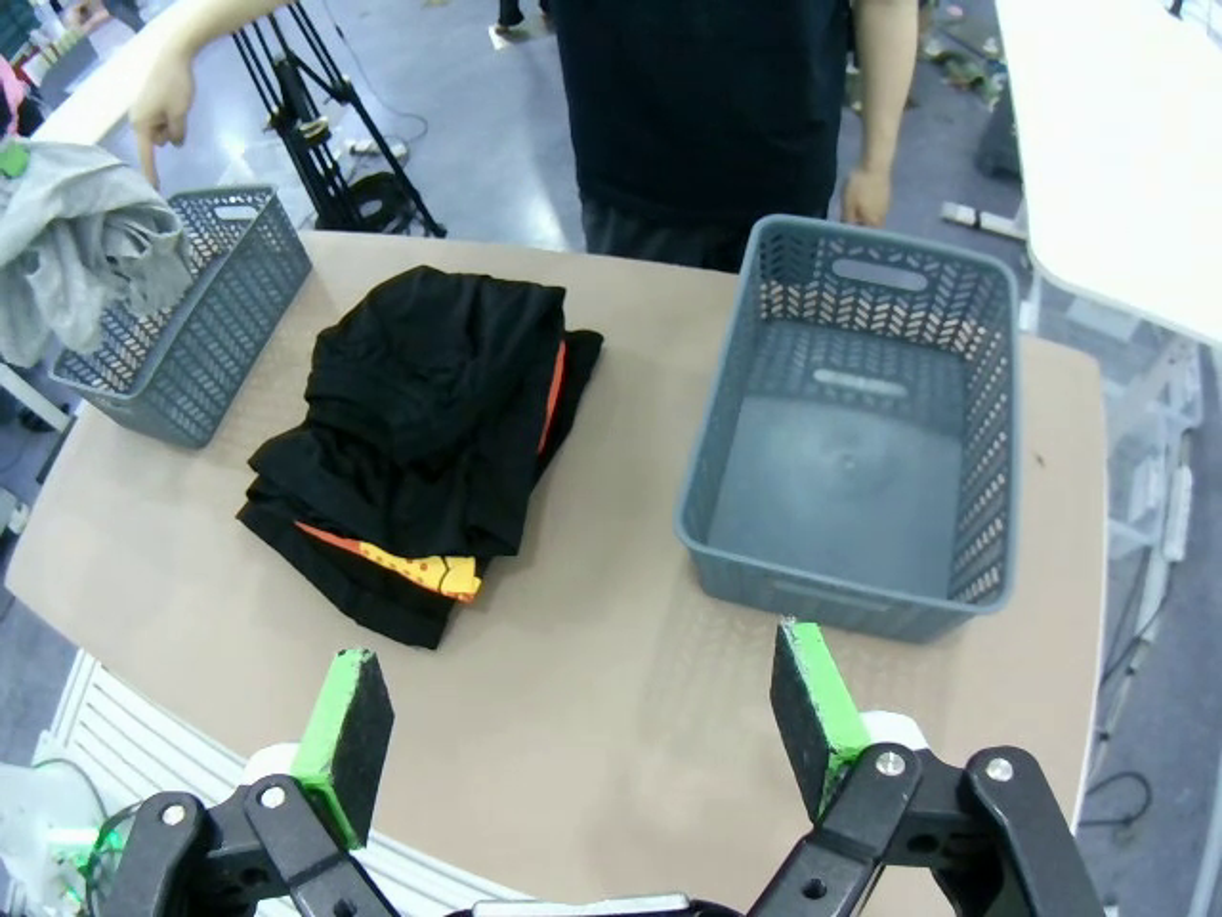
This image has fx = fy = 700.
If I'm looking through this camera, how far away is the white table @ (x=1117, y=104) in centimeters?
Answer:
78.0
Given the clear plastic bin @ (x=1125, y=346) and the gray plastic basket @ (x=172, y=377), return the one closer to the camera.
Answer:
gray plastic basket
